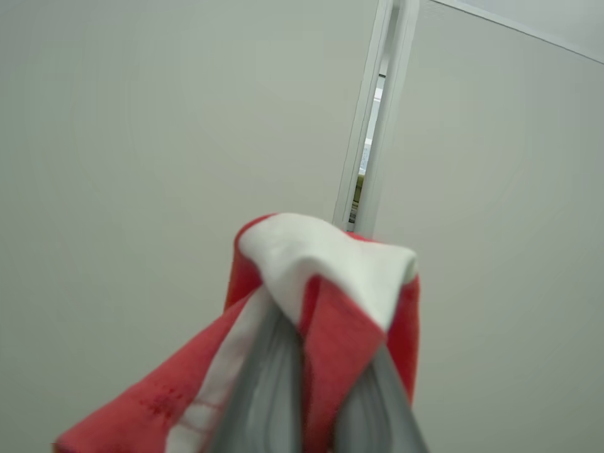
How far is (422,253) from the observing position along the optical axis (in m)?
0.555

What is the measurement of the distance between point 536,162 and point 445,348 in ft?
1.334

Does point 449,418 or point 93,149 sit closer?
point 93,149

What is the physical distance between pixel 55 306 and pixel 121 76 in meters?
0.370

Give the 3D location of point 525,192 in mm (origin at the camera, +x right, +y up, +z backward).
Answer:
(440, 66, -573)

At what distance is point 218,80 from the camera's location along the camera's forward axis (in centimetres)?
51.0

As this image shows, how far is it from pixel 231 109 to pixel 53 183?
0.293 meters

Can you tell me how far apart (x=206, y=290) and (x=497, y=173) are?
0.573m

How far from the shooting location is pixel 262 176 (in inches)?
20.61

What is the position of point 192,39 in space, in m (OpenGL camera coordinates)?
(-0.180, 0.304, -0.504)

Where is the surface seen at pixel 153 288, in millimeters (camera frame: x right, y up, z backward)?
(-236, -99, -501)

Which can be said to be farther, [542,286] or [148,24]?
[542,286]

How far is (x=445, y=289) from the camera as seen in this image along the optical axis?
1.845 ft

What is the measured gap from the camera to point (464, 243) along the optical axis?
0.564m

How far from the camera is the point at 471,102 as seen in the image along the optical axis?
1.809 ft

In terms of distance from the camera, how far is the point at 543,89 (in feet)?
1.858

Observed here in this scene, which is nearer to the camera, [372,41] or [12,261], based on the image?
[12,261]

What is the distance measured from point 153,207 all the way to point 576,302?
0.835 meters

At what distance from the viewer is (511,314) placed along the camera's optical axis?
1.896 feet

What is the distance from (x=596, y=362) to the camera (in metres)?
0.603

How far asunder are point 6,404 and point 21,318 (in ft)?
0.443
